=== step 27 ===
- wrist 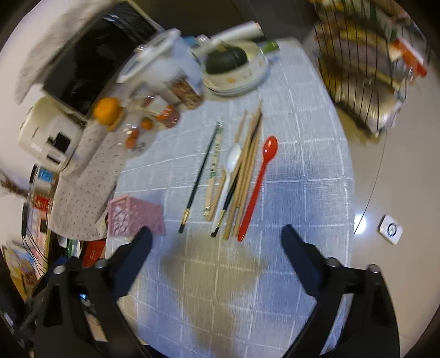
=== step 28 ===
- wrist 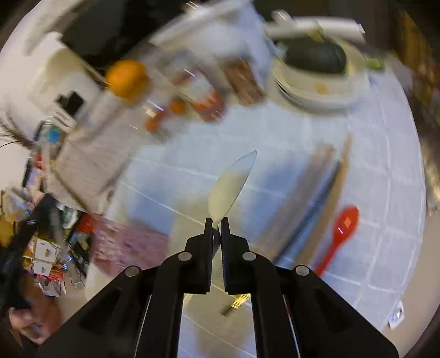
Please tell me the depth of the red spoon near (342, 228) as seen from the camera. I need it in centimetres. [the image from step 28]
14.7
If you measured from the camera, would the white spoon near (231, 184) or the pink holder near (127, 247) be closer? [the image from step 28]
white spoon
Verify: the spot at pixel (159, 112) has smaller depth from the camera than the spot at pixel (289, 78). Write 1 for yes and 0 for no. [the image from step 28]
0
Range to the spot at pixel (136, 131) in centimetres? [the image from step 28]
55.0
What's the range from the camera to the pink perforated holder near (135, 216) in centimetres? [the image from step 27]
27.6
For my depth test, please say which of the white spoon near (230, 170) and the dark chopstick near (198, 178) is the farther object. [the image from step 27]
dark chopstick
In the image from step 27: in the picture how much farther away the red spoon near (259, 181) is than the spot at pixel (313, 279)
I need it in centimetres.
21.6
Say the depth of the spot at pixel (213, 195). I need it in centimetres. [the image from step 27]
31.5
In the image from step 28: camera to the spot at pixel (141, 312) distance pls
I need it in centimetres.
4.8
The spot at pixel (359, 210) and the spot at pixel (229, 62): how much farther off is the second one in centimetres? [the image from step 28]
6.2
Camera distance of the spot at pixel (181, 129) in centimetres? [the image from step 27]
41.9
